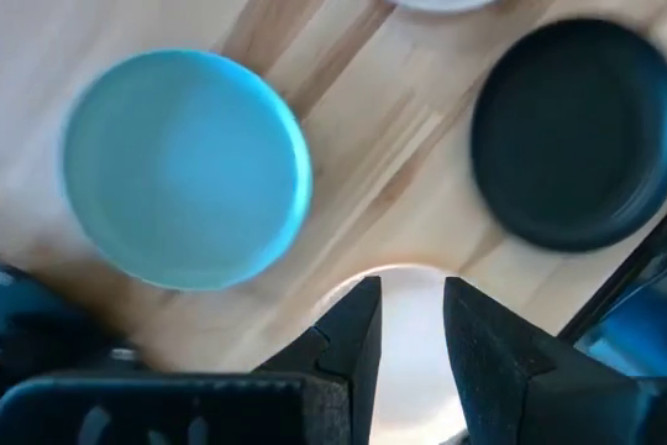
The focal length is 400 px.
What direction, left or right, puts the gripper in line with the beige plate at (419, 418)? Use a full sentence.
From the hand's current position, the beige plate at (419, 418) is to the right.
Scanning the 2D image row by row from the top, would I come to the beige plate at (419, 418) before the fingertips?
No.
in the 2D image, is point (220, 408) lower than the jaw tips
Yes.
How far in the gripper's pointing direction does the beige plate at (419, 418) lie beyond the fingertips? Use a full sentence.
The fingertips would draw even with the beige plate at (419, 418) after a forward move of 207 millimeters.
